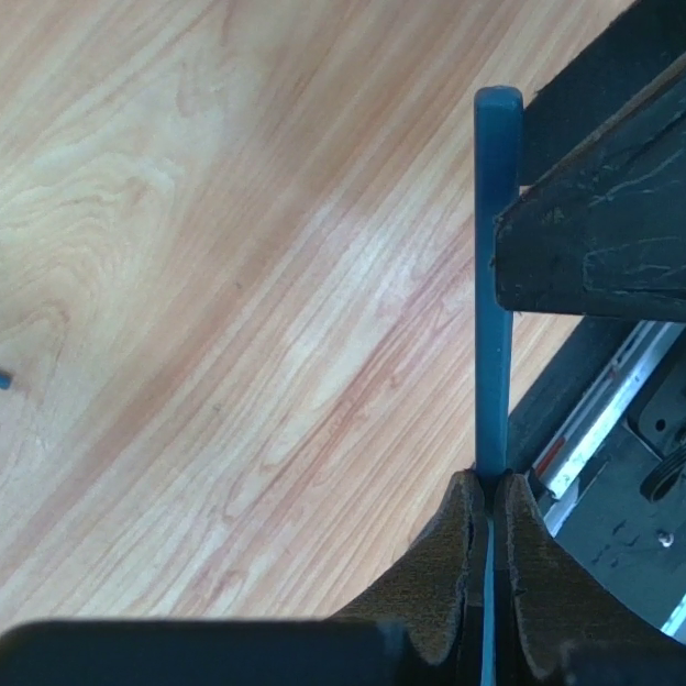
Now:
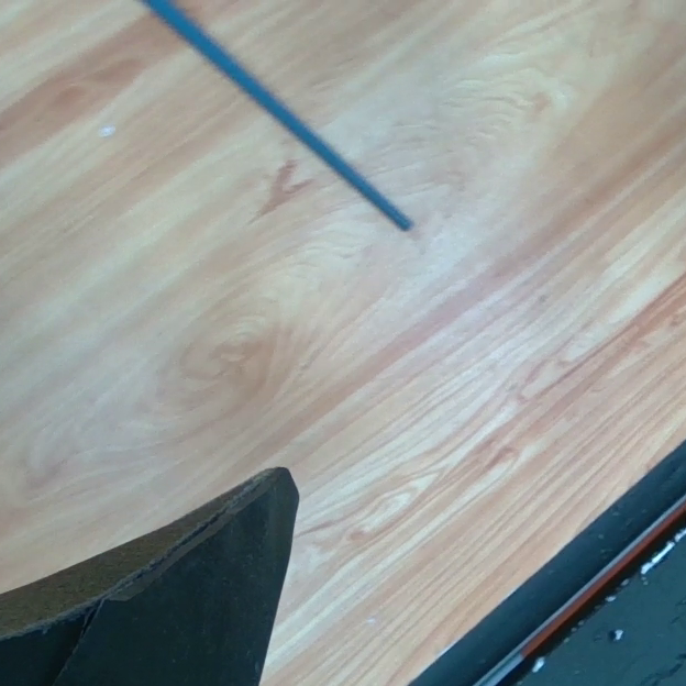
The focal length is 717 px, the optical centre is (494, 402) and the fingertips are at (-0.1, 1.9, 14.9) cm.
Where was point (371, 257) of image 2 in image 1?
out of view
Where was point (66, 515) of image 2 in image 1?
out of view
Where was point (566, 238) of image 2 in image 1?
[225, 334]
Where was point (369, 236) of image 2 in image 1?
out of view
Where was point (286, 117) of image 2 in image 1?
out of view
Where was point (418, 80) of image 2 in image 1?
out of view
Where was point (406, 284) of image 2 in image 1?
[33, 443]
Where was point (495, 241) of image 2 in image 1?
[133, 363]
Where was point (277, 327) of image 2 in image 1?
out of view
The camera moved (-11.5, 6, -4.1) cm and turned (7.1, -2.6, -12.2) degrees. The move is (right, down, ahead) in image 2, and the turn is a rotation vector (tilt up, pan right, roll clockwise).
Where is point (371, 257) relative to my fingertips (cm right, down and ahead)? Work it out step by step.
Match in image 1: out of view, so can't triangulate
Depth by eye ≈ 28.4 cm
Right of the camera = (x - centre x) · depth / focal length = (371 - 494) · 28.4 / 717 = -4.9 cm
Down from the camera = (y - centre y) · depth / focal length = (257 - 402) · 28.4 / 717 = -5.7 cm
Offset = (right, down, depth) - fingertips = (-4.9, -5.7, 28.4) - (-0.1, 1.9, 14.9) = (-4.8, -7.6, 13.5) cm
Between the fingers? no
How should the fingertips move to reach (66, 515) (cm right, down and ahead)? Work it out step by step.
Match in image 1: out of view, so can't triangulate
Depth by eye ≈ 26.5 cm
Right of the camera ≈ -16.0 cm
Down from the camera ≈ 4.2 cm
Offset = (right, down, depth) - fingertips = (-16.0, 4.2, 26.5) - (-0.1, 1.9, 14.9) = (-15.9, 2.3, 11.6) cm
Between the fingers? no
